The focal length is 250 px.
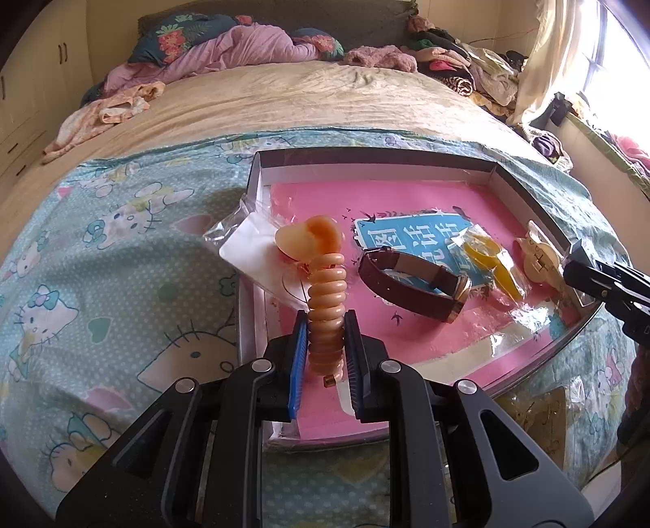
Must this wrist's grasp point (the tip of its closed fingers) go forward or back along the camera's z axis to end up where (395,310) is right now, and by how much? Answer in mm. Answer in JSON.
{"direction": "forward", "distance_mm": 23}

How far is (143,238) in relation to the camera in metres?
0.17

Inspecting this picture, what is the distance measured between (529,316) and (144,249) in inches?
12.53

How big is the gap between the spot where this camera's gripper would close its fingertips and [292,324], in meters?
0.02

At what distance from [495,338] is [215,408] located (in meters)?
0.17

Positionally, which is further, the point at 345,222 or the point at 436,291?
the point at 345,222

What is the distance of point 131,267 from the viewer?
161 mm

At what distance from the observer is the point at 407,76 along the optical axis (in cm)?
91.6

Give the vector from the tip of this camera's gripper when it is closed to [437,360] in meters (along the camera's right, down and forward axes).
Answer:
(0.069, 0.027, 0.003)

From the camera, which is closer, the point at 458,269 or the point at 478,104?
the point at 458,269

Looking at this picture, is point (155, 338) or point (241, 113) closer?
point (155, 338)

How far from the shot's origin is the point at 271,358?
85 mm

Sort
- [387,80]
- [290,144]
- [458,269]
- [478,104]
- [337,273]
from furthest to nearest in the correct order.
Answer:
[478,104], [387,80], [290,144], [458,269], [337,273]

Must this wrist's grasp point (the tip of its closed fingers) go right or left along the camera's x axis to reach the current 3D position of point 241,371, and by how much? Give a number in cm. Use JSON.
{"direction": "left", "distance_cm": 2.7}

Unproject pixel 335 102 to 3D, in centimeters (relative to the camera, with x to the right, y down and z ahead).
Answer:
(2.3, -33.5, 45.9)

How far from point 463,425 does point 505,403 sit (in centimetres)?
9.8

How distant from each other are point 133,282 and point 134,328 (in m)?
0.04

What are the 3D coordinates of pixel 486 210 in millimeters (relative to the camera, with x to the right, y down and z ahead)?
(185, -56, 239)

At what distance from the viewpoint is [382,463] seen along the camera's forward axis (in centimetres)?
9.5

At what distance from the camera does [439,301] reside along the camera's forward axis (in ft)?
0.42

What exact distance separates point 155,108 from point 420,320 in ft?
2.63

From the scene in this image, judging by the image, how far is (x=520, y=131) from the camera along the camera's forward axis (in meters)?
1.07

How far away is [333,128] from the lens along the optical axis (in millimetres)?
335

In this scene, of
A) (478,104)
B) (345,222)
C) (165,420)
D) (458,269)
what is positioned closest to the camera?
(165,420)

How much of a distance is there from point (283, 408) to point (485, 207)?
28.6cm

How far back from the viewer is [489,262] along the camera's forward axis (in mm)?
170

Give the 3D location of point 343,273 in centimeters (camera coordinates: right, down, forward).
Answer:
(0.9, 0.7, 12.3)
